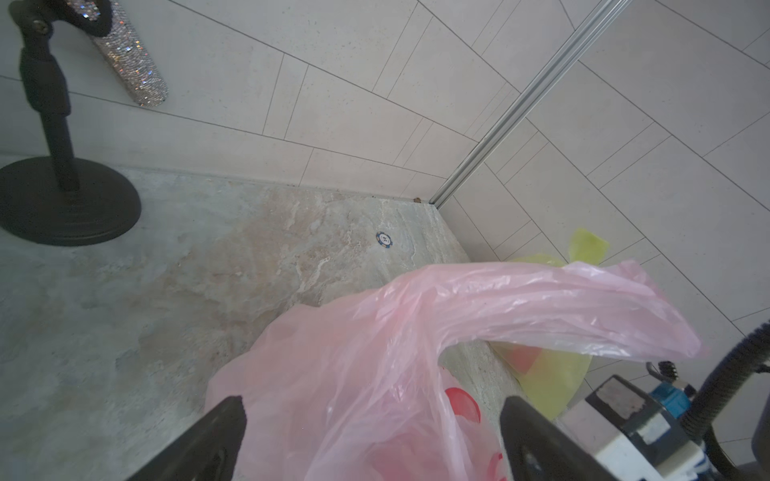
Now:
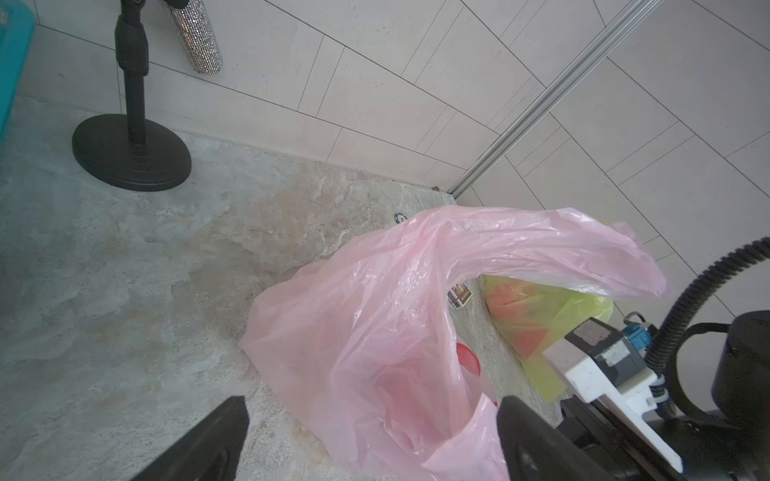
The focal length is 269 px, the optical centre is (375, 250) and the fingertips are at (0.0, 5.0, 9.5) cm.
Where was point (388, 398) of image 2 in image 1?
out of view
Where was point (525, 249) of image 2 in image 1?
[527, 312]
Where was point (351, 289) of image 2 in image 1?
[320, 378]
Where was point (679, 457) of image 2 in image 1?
out of view
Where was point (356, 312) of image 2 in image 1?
[329, 408]
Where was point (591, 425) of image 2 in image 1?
out of view
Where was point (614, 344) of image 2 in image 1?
[652, 418]
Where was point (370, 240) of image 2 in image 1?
[342, 313]
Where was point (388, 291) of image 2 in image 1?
[367, 375]
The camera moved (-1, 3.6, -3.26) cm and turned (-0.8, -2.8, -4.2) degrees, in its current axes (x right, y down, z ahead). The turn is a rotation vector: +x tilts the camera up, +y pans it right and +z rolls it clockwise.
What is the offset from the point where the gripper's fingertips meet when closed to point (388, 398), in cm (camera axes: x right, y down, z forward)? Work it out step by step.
Match in image 1: out of view, so can't triangulate
Estimated depth: about 19.9 cm
Right of the camera: about 1.0 cm
Down from the camera: about 10.3 cm
Offset = (right, down, depth) - fingertips = (1.0, 10.3, 19.9) - (0.0, 5.0, 9.5) = (1.0, 5.3, 10.4) cm
Would closing now pinch that exact spot? no
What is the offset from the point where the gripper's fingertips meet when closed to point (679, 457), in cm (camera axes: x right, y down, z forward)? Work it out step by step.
Match in image 1: out of view, so can't triangulate
Estimated depth: about 17.5 cm
Right of the camera: about 20.0 cm
Down from the camera: about 12.6 cm
Offset = (right, down, depth) - fingertips = (20.0, 12.6, 17.5) - (0.0, 5.0, 9.5) = (20.0, 7.6, 8.0) cm
Would closing now pinch that exact spot? no
